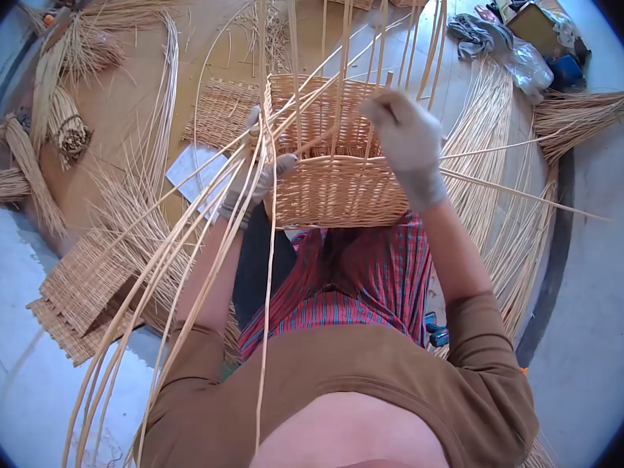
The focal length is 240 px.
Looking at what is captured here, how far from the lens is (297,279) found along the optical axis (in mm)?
518

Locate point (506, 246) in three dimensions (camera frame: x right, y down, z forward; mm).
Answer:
(1000, 64, 933)

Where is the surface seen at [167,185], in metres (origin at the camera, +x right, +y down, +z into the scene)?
(-0.574, -0.195, 0.821)

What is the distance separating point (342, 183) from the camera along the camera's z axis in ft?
1.425

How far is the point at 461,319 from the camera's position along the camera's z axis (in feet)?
0.910

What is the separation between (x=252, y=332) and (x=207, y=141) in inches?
29.03

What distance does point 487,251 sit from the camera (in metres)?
0.931

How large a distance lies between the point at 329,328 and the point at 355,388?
101mm

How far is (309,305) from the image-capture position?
498 mm

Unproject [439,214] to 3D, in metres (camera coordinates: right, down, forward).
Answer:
(0.162, -0.025, 0.273)

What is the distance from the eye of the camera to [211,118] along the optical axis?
0.820 metres

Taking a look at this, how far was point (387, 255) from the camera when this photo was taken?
0.523 meters

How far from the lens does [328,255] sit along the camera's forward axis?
77.2cm

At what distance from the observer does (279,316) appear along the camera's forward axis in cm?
47.9
